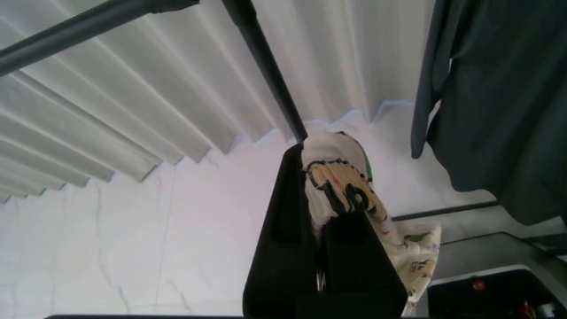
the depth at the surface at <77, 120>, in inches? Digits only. 50.7
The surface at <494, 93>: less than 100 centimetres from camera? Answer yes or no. yes
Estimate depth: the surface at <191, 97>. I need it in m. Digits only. 1.258
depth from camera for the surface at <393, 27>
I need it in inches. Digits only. 38.7
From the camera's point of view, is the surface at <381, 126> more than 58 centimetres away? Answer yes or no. yes
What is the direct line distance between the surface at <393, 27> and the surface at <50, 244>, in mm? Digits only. 2132
